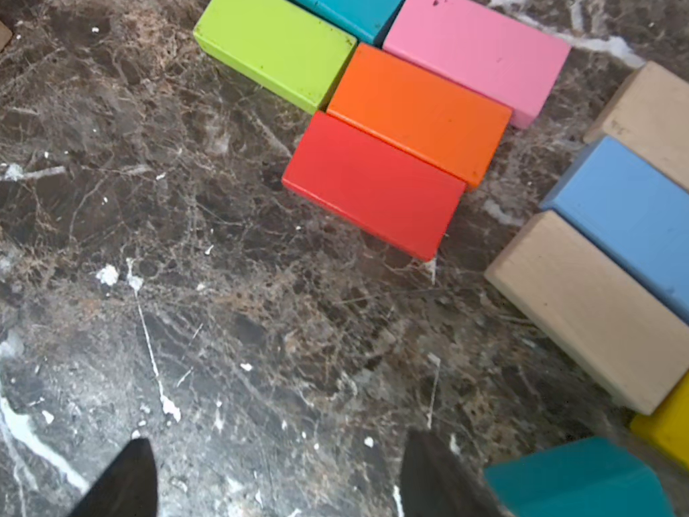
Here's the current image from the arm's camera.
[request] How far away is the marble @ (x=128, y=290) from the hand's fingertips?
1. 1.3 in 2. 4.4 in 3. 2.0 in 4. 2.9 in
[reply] 2. 4.4 in
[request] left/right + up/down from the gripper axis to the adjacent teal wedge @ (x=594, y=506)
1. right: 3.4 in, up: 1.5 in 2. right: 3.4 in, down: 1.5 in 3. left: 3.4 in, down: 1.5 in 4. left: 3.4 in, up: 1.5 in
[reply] 2. right: 3.4 in, down: 1.5 in
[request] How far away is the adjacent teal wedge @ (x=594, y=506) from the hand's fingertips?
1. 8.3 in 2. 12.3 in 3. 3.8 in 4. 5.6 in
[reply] 3. 3.8 in
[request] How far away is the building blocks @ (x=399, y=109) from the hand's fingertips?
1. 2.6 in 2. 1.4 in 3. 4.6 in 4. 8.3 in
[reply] 3. 4.6 in
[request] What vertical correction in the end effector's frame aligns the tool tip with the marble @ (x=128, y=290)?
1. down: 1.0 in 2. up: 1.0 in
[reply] 1. down: 1.0 in
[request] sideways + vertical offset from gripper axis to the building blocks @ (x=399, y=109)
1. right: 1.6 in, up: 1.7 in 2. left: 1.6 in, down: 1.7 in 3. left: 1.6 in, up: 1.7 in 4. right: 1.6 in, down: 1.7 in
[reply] 1. right: 1.6 in, up: 1.7 in
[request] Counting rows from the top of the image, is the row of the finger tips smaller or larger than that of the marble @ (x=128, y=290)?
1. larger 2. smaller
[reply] 1. larger
